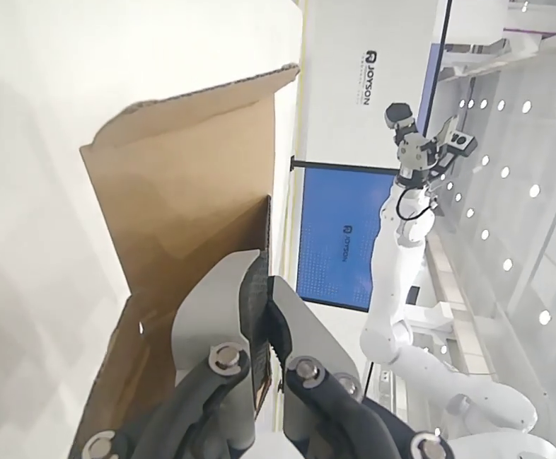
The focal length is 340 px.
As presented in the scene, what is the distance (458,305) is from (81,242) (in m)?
7.29

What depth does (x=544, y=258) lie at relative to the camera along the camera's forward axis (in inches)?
206.66

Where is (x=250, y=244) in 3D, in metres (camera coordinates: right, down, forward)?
(-0.011, 0.006, 0.142)

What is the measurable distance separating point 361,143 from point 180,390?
3268 millimetres

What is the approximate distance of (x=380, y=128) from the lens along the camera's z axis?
3.06 m

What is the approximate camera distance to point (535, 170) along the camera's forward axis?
228.89 inches

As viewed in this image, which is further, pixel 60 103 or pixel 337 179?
pixel 337 179

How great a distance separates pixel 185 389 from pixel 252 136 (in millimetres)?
88

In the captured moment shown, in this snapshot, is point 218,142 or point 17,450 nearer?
point 218,142

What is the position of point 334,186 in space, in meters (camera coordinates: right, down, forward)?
(0.536, -0.405, 3.352)

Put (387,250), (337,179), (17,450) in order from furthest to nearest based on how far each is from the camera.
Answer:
(337,179) > (387,250) > (17,450)

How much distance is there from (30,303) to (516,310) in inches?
272.13

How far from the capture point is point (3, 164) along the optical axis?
17.1 cm

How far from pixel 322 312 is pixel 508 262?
163.89 inches

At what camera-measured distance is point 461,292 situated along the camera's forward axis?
21.892 feet

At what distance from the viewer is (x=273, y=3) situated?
566 mm

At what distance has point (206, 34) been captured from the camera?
1.223 ft

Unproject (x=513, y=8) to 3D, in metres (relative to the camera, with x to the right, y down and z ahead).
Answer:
(2.976, -2.796, 4.541)

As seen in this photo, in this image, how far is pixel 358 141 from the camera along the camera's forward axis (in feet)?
10.36

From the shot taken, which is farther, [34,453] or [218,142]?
[34,453]

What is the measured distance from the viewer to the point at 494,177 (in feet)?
22.93

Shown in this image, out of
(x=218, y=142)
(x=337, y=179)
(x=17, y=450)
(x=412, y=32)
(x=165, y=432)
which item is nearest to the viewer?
(x=165, y=432)

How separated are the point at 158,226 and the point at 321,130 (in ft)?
10.75
